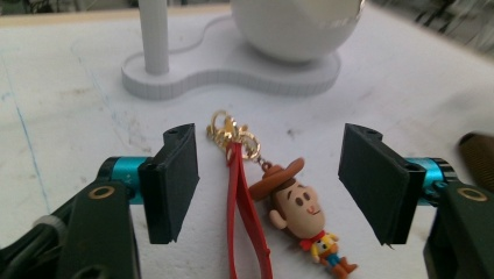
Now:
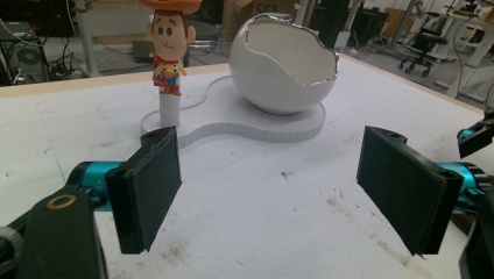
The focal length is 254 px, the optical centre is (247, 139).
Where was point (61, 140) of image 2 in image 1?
[24, 84]
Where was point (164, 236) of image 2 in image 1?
hidden
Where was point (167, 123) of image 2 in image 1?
[154, 69]
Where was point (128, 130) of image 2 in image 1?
[108, 75]
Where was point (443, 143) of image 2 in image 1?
[470, 104]
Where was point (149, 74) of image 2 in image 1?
[136, 12]
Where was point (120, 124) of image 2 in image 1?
[98, 68]
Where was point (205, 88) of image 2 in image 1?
[201, 30]
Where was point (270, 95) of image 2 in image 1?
[279, 38]
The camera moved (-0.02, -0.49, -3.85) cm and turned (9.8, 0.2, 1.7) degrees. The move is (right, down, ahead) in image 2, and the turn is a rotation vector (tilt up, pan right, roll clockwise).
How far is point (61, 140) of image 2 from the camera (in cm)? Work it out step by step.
Match in image 1: (24, 84)
Lens distortion: small
Corrected for the turn = (24, 84) rotated by (-9.8, -0.2, -1.7) degrees = (26, 135)
Parallax in x = 26 - 61 = -35 px
Pixels from centre = 26 - 247 = -221 px
Depth = (focal length * move right - pixels from centre * move ahead) / parallax = (254 * (-0.02) - (-221) * (-3.85)) / (-35) = (-5.08 - 850.85) / (-35) = -855.93 / (-35) = 24.5 cm
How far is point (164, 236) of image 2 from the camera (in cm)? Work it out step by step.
Match in image 1: hidden, so can't triangulate
Depth ≈ 17.9 cm
